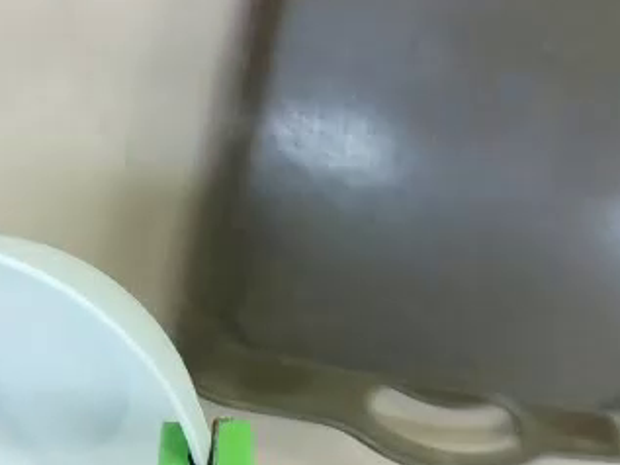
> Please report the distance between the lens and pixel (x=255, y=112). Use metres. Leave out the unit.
0.311
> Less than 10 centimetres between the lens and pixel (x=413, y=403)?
no
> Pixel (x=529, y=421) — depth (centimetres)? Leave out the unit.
35.8
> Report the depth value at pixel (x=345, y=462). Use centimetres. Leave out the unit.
35.4
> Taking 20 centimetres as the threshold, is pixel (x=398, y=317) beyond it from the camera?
yes
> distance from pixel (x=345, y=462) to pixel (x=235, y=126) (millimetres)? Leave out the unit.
179
